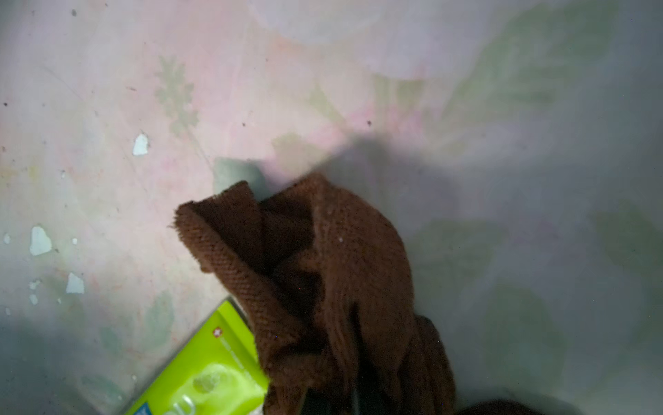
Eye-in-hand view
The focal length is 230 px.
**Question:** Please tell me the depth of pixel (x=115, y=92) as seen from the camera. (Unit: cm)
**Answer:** 12.4 cm

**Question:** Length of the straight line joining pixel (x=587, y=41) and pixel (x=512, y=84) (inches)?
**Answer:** 0.9 in

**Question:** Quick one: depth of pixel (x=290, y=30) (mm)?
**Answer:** 98 mm

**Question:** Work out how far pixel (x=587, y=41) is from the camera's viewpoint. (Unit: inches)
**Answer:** 2.9 in

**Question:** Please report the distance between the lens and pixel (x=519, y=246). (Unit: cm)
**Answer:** 8.4 cm

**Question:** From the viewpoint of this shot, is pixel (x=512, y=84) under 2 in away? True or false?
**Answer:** false

